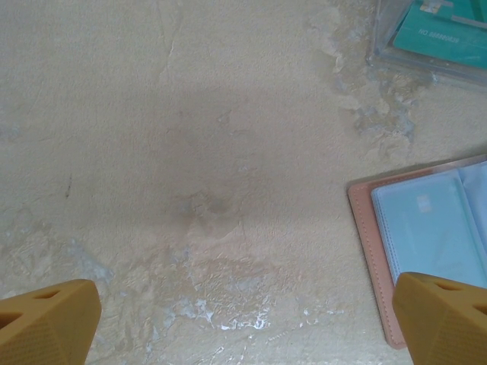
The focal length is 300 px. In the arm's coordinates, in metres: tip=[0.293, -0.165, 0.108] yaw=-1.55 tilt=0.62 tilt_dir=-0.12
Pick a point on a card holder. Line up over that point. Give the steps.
Card holder: pixel (431, 236)
Where the gripper would land: (228, 259)
Gap right in the image ≈ 0.128 m
Gap up in the image ≈ 0.014 m
Image right, in the arm's axes = (cos(yaw), sin(yaw)) = (cos(-1.55), sin(-1.55)) = (0.021, -1.000)
Image up, in the arm's axes = (-sin(yaw), cos(yaw)) = (1.000, 0.021)
Move = gap right × image right + gap up × image up = 0.128 × (0.021, -1.000) + 0.014 × (1.000, 0.021) = (0.017, -0.128) m
Target = tip + move = (0.293, -0.165) + (0.017, -0.128) = (0.310, -0.293) m
Distance to move = √(0.017² + (-0.128)²) = 0.129 m
Lined up already (within 0.02 m)? 0.129 ≥ 0.02, so no
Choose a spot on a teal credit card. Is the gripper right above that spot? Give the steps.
Teal credit card: pixel (428, 32)
Where the gripper would land: (228, 259)
Gap right in the image ≈ 0.124 m
Gap up in the image ≈ 0.141 m
Image right, in the arm's axes = (cos(yaw), sin(yaw)) = (cos(-1.55), sin(-1.55)) = (0.021, -1.000)
Image up, in the arm's axes = (-sin(yaw), cos(yaw)) = (1.000, 0.021)
Move = gap right × image right + gap up × image up = 0.124 × (0.021, -1.000) + 0.141 × (1.000, 0.021) = (0.144, -0.121) m
Target = tip + move = (0.293, -0.165) + (0.144, -0.121) = (0.437, -0.286) m
Distance to move = √(0.144² + (-0.121)²) = 0.188 m
Lined up (within 0.02 m)? 0.188 ≥ 0.02, so no
